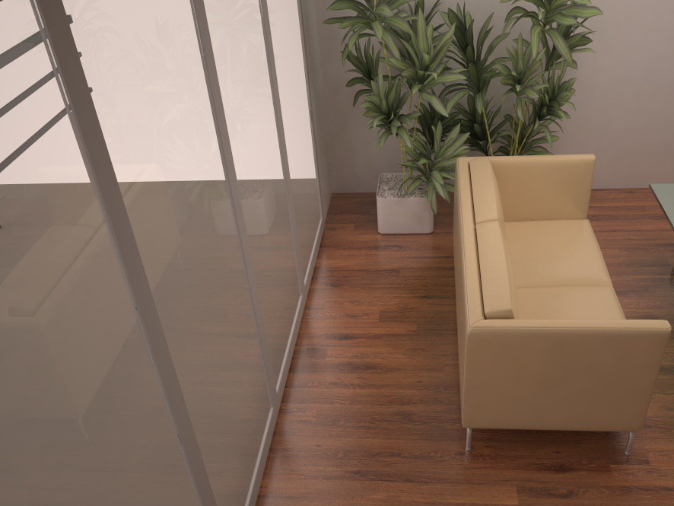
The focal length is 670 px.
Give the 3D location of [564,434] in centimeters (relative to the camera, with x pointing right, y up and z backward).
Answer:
(117, -93, -337)

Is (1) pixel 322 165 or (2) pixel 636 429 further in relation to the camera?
(1) pixel 322 165

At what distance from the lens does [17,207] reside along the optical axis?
54.9 inches

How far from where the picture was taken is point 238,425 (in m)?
2.90

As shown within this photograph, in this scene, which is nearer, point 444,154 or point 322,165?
point 444,154

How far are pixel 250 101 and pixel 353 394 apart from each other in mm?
1658

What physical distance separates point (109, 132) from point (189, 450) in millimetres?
1099

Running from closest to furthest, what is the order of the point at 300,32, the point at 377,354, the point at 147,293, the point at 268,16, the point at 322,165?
the point at 147,293
the point at 268,16
the point at 377,354
the point at 300,32
the point at 322,165

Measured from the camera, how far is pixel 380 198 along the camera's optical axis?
5.04m

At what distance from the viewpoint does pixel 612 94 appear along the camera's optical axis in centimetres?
515

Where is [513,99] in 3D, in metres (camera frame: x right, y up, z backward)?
(1.35, 1.17, -5.25)

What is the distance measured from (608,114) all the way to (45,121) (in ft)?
15.3

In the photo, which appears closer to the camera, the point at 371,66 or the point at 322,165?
the point at 371,66

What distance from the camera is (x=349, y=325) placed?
428 cm

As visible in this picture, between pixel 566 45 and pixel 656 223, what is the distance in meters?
1.67

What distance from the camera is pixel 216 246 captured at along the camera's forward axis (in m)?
2.66

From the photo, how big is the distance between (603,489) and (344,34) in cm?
364

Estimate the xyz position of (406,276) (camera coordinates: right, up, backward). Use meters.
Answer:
(0.49, -0.17, -4.69)

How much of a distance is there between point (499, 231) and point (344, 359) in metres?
1.20

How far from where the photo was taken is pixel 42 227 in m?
1.47

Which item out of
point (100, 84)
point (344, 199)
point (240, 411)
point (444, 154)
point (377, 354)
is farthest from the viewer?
point (344, 199)

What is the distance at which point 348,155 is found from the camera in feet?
18.6

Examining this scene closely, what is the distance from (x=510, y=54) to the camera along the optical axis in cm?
435
